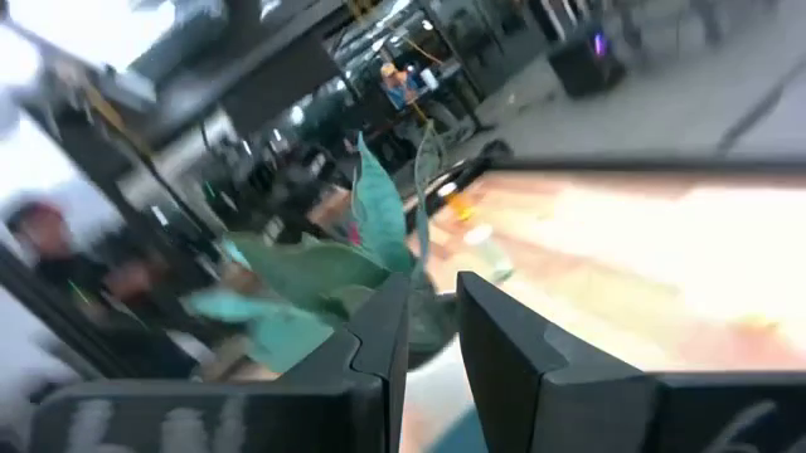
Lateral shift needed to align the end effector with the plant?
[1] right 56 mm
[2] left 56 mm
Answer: [2]
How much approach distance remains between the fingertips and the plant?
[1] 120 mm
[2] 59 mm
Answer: [1]
